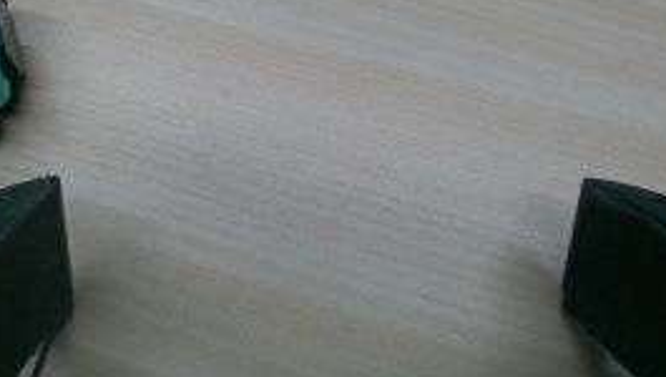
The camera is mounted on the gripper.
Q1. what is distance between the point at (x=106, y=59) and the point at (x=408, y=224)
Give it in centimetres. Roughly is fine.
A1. My estimate is 8 cm.

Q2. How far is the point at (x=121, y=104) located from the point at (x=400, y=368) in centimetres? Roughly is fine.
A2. Best guess: 8 cm.

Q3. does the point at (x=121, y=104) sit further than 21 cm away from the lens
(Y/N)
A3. N

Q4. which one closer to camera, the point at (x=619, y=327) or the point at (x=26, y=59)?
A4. The point at (x=619, y=327), I think.

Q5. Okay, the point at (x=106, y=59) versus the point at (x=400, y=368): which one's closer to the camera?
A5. The point at (x=400, y=368) is in front.

